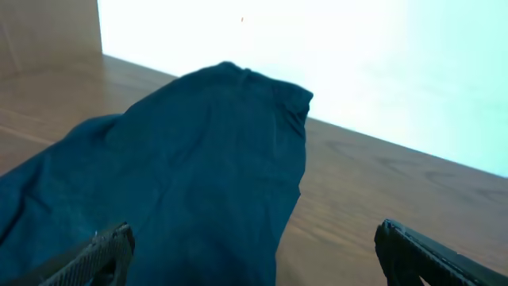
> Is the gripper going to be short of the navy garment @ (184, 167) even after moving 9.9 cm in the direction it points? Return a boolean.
True
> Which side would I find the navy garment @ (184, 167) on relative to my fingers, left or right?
Left
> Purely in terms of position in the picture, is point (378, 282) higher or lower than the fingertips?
Lower
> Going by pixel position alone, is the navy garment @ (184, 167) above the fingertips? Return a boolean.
True
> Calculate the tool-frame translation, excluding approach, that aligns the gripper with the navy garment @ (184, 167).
Left 8.2 cm, down 8.3 cm
